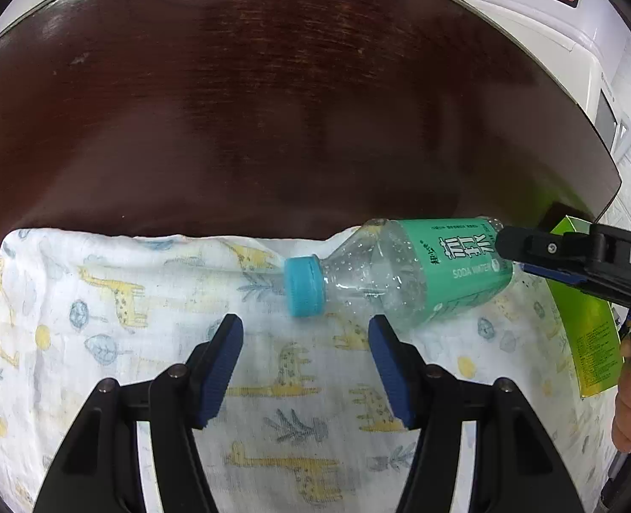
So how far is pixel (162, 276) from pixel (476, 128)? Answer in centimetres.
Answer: 20.0
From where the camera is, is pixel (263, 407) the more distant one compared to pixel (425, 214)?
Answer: no
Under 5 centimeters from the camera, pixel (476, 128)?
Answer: no
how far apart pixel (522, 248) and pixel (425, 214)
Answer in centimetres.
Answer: 7.0
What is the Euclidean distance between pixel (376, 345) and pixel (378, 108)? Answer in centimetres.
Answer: 10.3
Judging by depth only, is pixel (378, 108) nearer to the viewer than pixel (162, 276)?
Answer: yes
